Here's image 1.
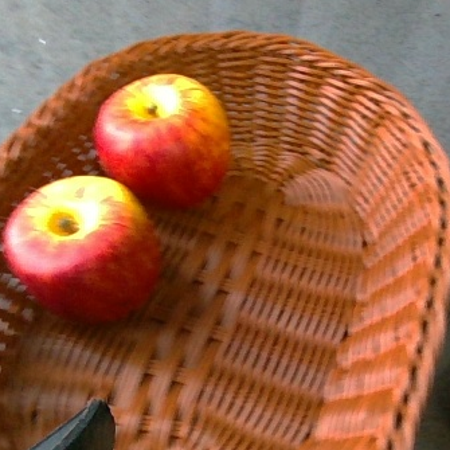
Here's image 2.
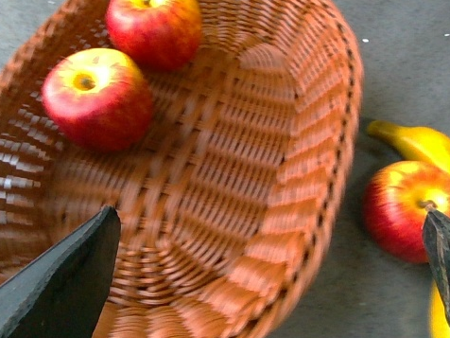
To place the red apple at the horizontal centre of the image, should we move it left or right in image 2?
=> Right
